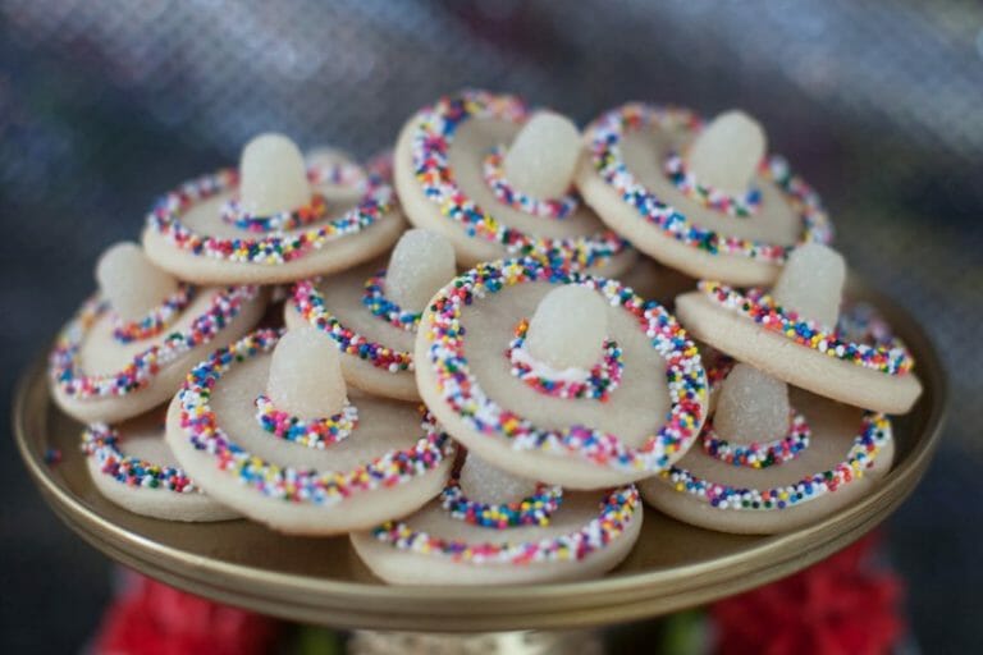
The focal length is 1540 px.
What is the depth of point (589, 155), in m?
0.448
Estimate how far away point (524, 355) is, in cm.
37.9
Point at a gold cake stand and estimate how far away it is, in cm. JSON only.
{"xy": [456, 609], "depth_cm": 34.5}
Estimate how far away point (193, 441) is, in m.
0.371
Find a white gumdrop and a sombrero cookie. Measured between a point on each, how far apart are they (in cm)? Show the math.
White gumdrop: pixel (306, 375), depth ~ 37.5 cm
Sombrero cookie: pixel (558, 374), depth ~ 37.4 cm
Offset in the image plane ~ 6.1 cm
Depth offset = 37.5 - 37.4 = 0.1 cm
Distance = sqrt(offset in the image plane**2 + depth offset**2) = sqrt(6.1**2 + 0.1**2) = 6.1 cm
